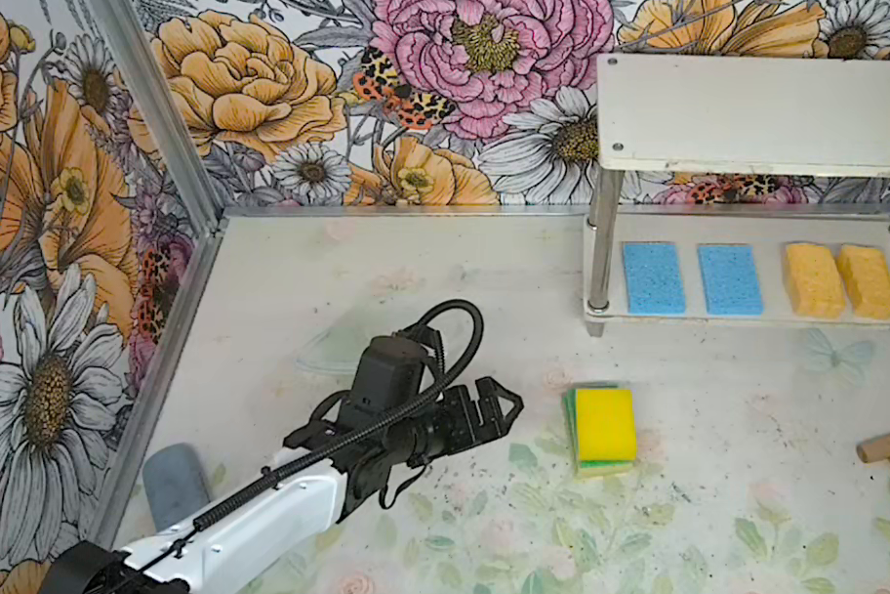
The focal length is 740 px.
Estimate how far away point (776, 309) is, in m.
1.033
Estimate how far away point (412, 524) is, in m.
0.900
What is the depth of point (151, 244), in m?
1.115
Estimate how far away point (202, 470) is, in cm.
94.2
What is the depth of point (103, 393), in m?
0.979
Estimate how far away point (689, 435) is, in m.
0.983
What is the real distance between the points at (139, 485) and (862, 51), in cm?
113.4
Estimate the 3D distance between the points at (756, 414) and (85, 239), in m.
0.908
